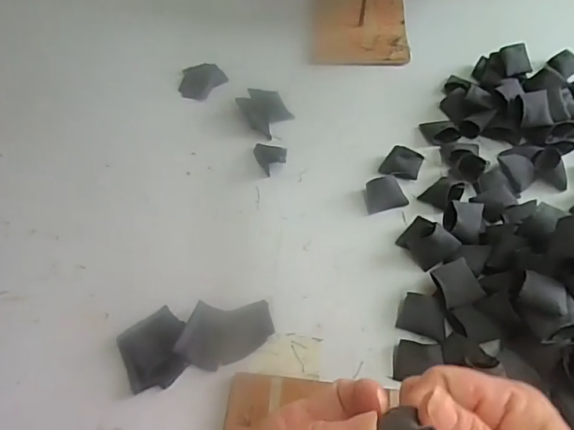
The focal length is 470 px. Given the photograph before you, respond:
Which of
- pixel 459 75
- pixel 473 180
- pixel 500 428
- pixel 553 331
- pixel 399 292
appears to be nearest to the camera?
pixel 500 428

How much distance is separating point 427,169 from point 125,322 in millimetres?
374

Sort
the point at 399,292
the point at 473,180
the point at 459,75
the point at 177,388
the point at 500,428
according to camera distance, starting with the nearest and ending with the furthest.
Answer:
the point at 500,428
the point at 177,388
the point at 399,292
the point at 473,180
the point at 459,75

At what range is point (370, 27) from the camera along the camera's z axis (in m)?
0.72

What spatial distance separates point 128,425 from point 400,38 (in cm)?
61.4

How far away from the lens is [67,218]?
0.54 metres

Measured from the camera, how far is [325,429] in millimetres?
187

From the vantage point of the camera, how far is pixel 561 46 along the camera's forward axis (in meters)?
0.67

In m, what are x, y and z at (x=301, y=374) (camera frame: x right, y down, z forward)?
(0.013, 0.143, 0.423)

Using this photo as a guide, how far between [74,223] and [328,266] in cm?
29.0

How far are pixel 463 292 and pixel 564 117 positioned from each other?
0.28 metres

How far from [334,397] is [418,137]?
1.417ft

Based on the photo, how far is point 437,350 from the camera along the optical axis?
412 millimetres

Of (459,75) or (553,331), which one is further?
(459,75)

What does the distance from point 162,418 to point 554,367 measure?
1.091 feet

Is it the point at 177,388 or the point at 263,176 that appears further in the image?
the point at 263,176

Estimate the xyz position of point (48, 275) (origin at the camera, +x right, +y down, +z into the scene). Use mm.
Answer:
(-247, 62, 489)

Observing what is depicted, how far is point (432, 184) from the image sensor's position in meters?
0.55

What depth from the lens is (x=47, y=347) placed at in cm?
44.4

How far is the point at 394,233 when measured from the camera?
0.51m

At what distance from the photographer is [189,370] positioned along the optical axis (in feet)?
1.39

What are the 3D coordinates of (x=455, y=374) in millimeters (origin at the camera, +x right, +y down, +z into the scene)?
(76, 72, 214)

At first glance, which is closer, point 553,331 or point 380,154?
point 553,331
